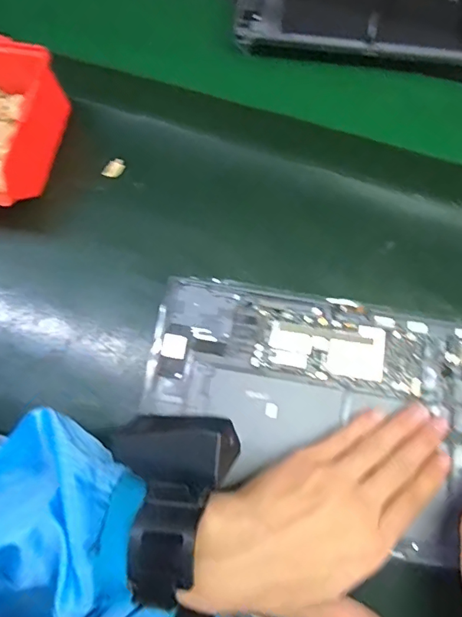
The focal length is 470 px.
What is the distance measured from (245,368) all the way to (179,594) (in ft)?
0.490

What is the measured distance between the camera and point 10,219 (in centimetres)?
41.6

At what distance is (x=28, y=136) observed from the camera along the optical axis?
0.366 m

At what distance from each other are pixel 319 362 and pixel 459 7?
1.262ft

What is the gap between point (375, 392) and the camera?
0.342m

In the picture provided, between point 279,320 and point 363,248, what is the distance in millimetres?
100

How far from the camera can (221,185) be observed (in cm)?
41.6

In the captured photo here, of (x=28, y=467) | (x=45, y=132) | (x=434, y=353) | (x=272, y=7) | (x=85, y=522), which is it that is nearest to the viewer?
(x=85, y=522)

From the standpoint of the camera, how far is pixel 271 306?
0.363 metres

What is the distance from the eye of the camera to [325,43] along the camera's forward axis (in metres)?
0.418

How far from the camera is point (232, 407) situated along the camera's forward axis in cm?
34.8

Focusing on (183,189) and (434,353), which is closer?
(434,353)

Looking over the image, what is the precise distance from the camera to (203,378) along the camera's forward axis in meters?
0.354

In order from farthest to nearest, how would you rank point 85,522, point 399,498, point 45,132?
point 45,132, point 399,498, point 85,522

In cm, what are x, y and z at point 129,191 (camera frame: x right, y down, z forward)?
(-9.1, -10.6, 41.8)

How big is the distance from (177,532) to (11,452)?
10.4 cm

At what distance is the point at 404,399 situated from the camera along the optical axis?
33.9 centimetres

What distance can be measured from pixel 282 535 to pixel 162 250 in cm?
24.9

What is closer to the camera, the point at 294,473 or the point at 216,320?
the point at 294,473

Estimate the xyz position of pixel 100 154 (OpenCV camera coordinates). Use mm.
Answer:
(-117, -139, 417)

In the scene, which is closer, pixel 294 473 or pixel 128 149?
pixel 294 473

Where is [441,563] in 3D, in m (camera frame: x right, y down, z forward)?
(0.139, 0.168, 0.309)

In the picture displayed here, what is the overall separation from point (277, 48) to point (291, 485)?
38.2 centimetres
